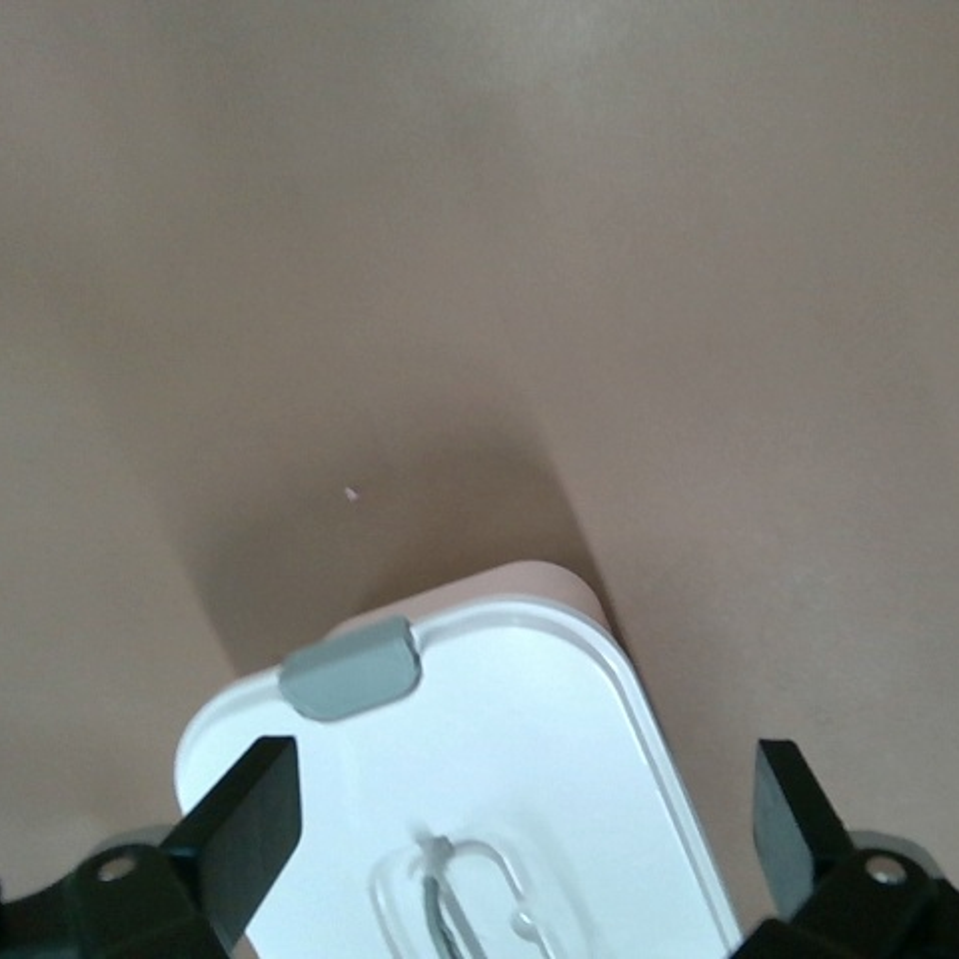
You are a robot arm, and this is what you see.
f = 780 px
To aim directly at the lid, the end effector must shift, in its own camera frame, down.
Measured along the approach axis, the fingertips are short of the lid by 0.193 m.
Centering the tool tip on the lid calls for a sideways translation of 0.028 m to the left.
